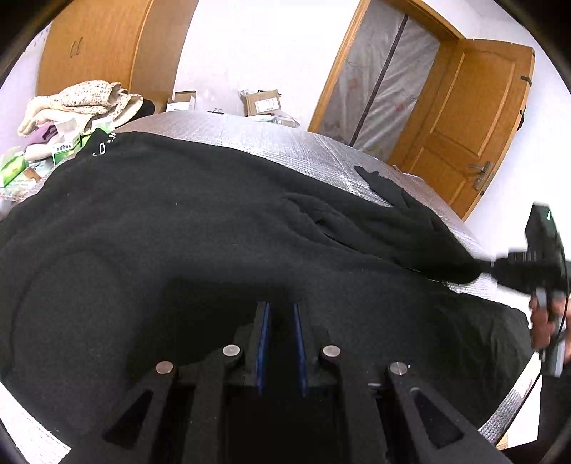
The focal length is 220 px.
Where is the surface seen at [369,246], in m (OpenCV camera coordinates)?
(0.080, -0.003, 0.191)

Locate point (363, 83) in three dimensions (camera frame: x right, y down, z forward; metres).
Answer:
(0.618, -1.276, 1.234)

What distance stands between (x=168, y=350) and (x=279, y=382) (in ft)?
0.185

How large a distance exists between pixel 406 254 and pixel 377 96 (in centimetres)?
175.4

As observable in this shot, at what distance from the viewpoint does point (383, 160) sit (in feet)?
5.560

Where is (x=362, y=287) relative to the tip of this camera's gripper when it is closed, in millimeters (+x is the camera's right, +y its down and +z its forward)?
(58, -8, 19)

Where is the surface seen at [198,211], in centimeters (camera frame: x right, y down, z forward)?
(-6.4, -2.9, 15.7)

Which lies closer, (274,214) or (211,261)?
(211,261)

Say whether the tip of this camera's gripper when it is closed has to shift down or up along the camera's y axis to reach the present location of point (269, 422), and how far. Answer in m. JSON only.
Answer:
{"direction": "down", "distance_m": 0.045}

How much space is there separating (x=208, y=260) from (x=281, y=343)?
0.216 ft

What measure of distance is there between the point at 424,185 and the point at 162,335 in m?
0.799

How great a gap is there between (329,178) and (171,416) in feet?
1.080

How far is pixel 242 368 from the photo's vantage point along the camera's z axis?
0.230 ft

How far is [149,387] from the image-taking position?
52 mm

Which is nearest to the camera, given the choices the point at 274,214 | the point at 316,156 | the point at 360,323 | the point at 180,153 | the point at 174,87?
the point at 360,323

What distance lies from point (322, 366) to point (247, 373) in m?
0.027

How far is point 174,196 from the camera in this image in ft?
0.534

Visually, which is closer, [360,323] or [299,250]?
[360,323]

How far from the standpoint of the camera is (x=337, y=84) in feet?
4.067

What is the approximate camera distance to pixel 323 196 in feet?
0.733

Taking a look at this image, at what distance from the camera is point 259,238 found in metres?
0.154

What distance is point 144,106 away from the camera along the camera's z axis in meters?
0.550

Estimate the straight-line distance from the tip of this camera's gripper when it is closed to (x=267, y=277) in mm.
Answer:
21

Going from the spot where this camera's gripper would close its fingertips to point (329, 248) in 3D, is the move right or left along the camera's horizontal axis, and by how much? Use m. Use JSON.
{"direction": "right", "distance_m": 0.036}

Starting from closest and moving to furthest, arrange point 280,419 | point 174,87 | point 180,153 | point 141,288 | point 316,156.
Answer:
point 280,419 → point 141,288 → point 180,153 → point 316,156 → point 174,87

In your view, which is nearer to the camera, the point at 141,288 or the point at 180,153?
the point at 141,288

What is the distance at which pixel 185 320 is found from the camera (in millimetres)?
101
